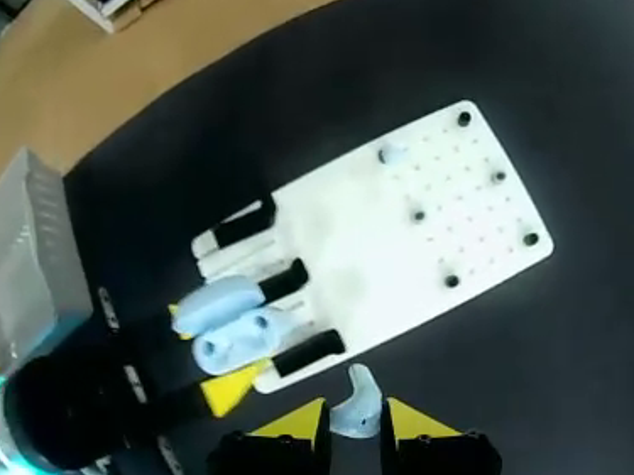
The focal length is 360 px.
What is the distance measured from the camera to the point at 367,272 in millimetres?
296

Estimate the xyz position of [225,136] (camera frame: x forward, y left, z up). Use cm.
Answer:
(35.0, 9.5, 10.4)

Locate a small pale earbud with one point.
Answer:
[355,404]

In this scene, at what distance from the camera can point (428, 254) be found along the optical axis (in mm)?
287

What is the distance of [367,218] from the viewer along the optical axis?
30.1cm

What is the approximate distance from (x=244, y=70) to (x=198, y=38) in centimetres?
124.4

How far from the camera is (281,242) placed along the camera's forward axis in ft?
1.035

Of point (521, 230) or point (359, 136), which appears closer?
point (521, 230)

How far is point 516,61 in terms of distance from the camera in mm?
296

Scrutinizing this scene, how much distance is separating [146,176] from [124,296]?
0.134 meters

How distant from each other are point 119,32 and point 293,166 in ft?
6.079

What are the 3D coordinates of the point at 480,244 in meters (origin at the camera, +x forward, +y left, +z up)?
(0.278, -0.136, -0.004)

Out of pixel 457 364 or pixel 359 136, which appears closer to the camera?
pixel 457 364

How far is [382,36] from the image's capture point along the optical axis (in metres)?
0.330

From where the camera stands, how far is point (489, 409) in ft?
0.863

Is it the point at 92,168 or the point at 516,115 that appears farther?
the point at 92,168

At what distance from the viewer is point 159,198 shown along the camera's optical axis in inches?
14.15

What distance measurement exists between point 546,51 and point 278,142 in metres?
0.302
